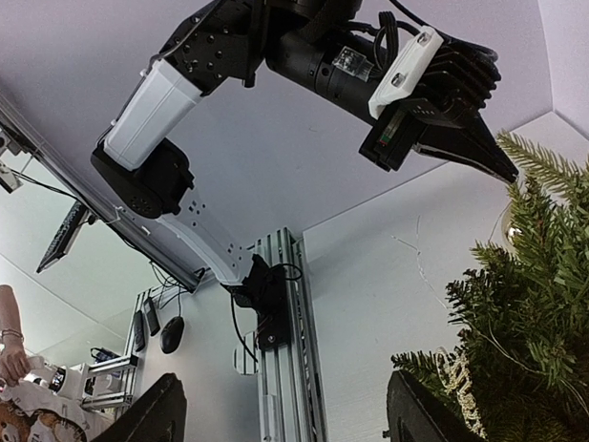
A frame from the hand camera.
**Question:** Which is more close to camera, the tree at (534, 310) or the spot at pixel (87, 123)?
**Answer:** The tree at (534, 310), I think.

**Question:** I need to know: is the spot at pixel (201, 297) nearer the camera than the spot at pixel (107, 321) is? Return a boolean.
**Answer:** True

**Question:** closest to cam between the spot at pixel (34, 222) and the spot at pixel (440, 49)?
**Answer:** Should be the spot at pixel (440, 49).

